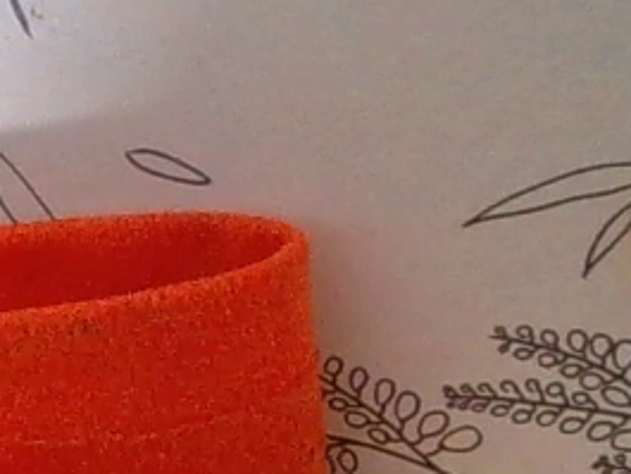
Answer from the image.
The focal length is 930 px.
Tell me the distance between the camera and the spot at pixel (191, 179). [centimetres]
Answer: About 7.6 centimetres
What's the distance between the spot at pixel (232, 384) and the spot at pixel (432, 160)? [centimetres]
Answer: About 2.3 centimetres
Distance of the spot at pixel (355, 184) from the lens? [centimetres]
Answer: About 7.4 centimetres
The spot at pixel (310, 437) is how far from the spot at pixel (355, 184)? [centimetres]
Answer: About 2.1 centimetres
